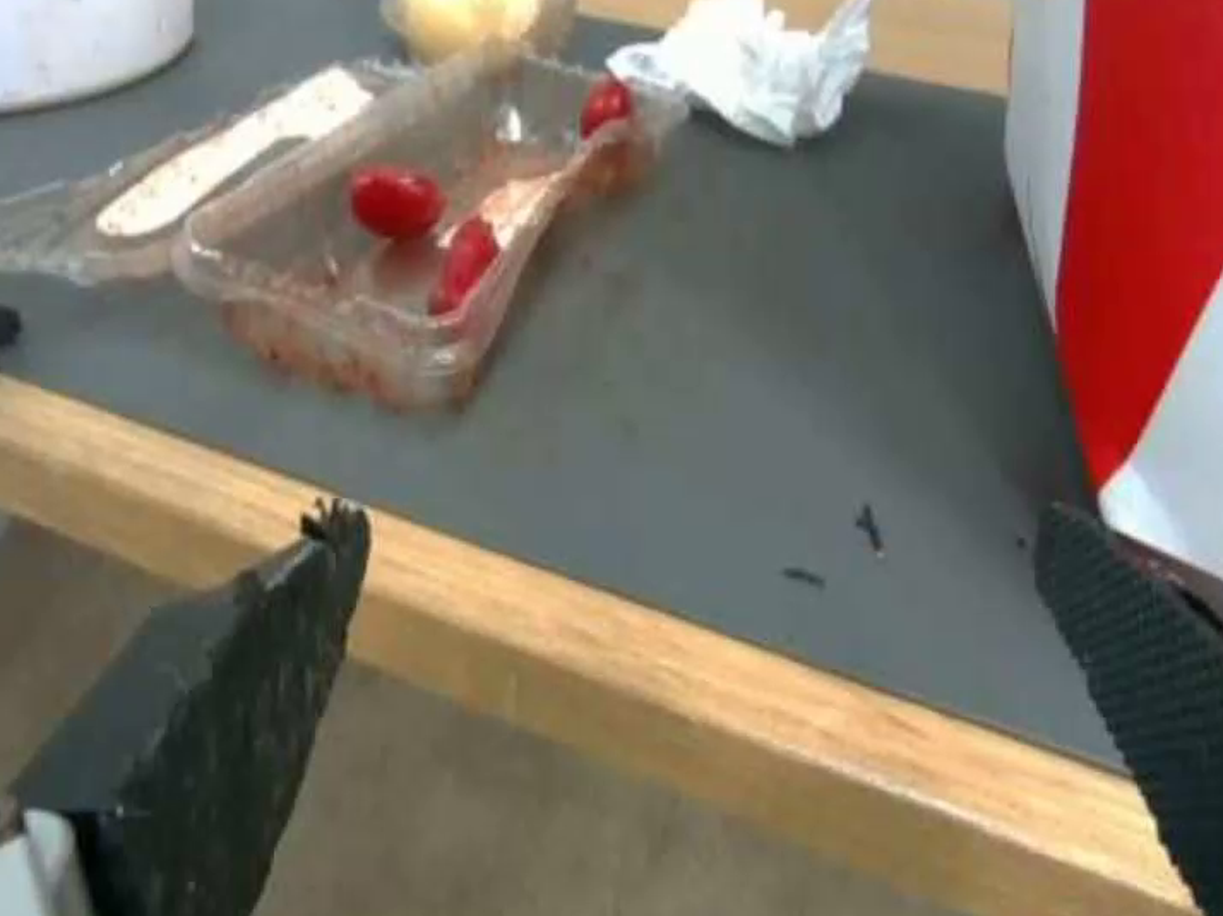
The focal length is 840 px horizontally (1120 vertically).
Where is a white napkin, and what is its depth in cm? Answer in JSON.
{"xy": [773, 79], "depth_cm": 42.4}
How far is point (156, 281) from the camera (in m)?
0.30
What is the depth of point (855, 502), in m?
0.25
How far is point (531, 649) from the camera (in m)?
0.21
